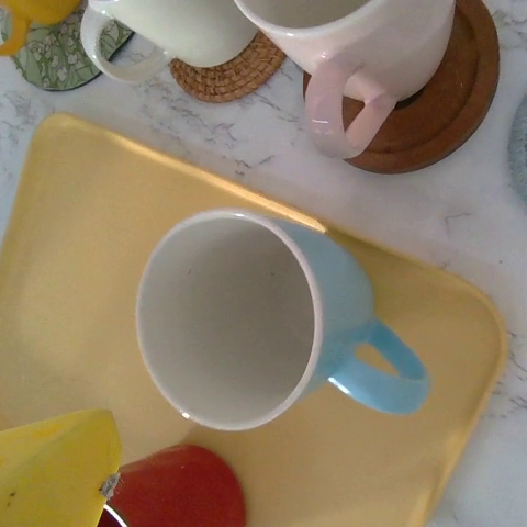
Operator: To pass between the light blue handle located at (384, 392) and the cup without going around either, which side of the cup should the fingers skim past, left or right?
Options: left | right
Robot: right
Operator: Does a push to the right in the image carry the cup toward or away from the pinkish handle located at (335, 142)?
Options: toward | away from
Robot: toward
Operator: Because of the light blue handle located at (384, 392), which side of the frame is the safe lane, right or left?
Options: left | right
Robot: left
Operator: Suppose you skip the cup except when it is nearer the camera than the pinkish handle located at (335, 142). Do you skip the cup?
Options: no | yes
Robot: yes
